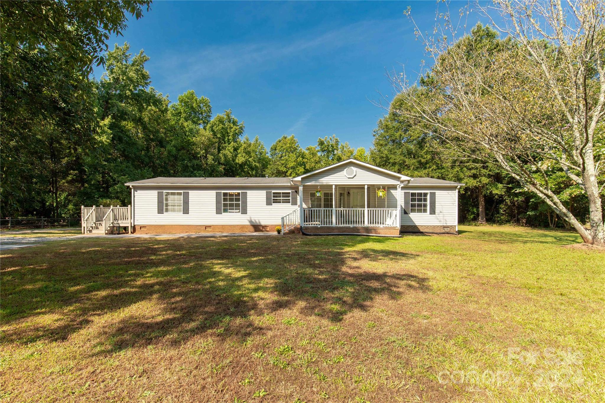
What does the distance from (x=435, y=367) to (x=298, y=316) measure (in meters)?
1.74

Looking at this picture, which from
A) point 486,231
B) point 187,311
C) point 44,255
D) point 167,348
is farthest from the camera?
point 486,231

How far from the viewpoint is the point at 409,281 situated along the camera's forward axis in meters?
5.22

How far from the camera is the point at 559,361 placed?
102 inches

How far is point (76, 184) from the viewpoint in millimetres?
23594

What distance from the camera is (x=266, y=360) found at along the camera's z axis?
8.48 ft

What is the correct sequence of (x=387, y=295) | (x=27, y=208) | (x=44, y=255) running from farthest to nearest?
(x=27, y=208) > (x=44, y=255) > (x=387, y=295)

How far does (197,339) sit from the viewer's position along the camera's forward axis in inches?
116

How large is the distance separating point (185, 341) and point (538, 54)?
1365 centimetres

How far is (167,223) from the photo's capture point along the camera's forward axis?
15047mm

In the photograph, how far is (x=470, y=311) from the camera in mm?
3809

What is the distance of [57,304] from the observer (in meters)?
3.96

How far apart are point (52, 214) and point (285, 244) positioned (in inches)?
952

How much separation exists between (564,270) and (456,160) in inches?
697

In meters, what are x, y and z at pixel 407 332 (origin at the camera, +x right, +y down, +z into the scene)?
(1.31, 1.63, 3.18)

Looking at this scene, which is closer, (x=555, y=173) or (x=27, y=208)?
(x=555, y=173)

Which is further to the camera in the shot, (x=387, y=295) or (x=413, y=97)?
(x=413, y=97)

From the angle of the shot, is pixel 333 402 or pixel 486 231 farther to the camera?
pixel 486 231

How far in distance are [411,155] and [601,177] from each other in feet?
46.3

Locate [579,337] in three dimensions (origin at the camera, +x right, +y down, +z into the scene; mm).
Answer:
(3282, 1609, 3018)

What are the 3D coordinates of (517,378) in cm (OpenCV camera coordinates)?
(199, 164, 236)

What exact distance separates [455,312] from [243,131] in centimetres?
3199

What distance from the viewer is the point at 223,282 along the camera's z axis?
5098 millimetres
